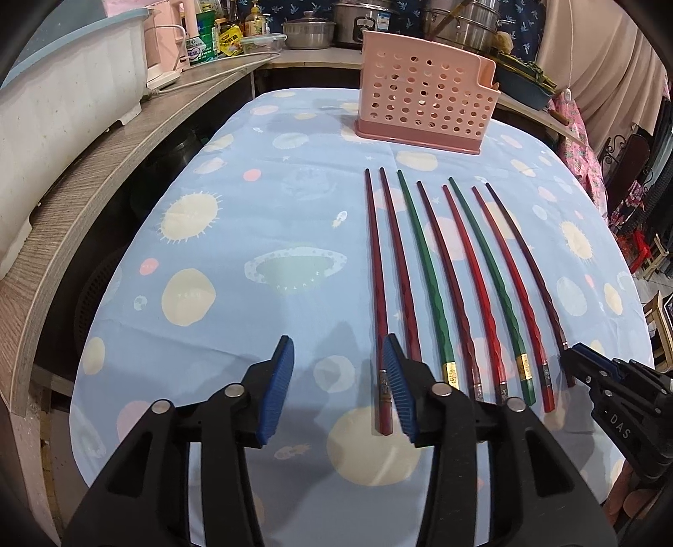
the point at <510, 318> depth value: 6.6in
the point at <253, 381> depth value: 3.3in
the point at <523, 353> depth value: 5.9in
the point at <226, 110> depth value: 20.1in
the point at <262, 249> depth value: 7.8in
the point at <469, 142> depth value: 11.7in
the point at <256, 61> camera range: 15.9in
